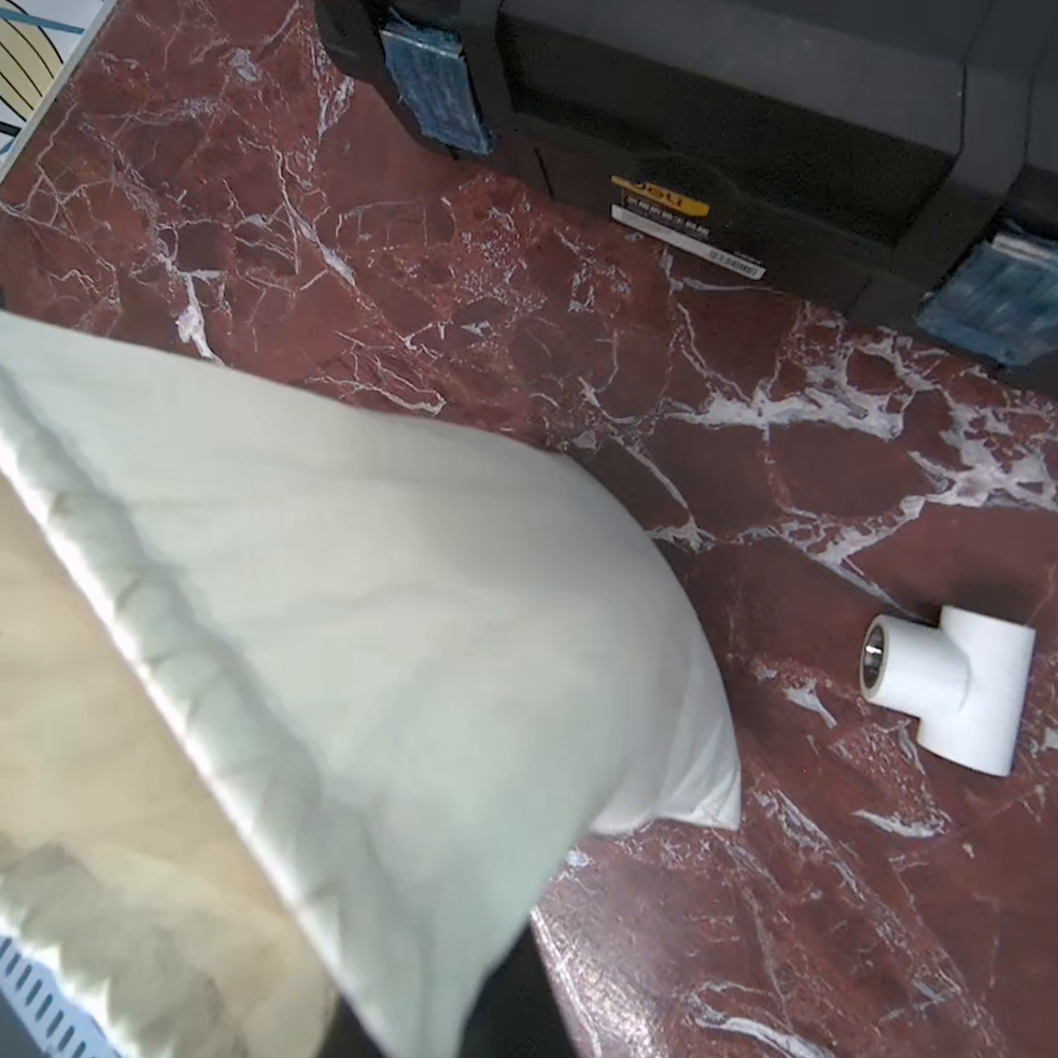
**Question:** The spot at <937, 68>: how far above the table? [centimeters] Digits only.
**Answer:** 17.9

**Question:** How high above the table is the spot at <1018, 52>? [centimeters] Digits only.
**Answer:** 18.2

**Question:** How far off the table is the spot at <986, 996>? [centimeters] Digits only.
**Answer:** 0.0

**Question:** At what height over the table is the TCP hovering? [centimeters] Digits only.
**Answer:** 31.8

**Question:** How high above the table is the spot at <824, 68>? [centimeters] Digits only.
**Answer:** 17.4

